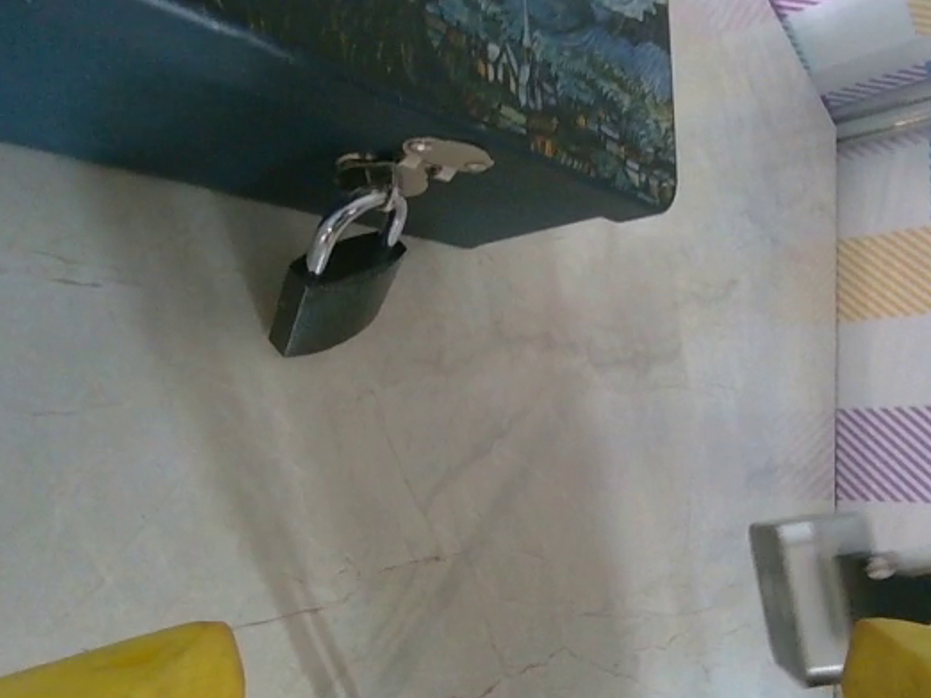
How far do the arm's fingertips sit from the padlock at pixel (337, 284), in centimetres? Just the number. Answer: 10.4
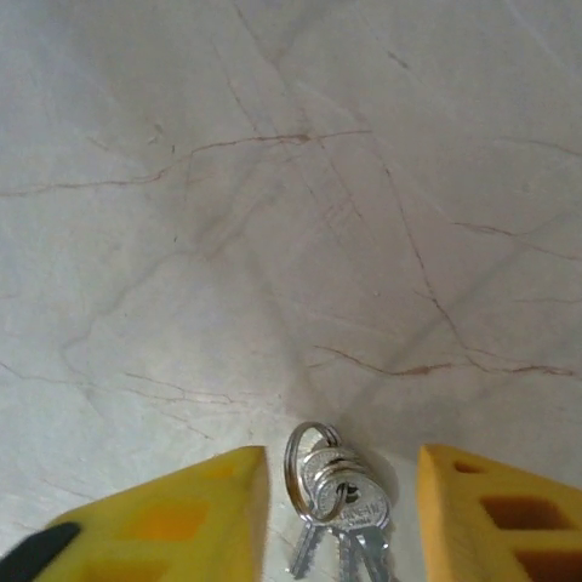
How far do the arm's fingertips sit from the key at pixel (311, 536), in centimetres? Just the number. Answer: 3.3
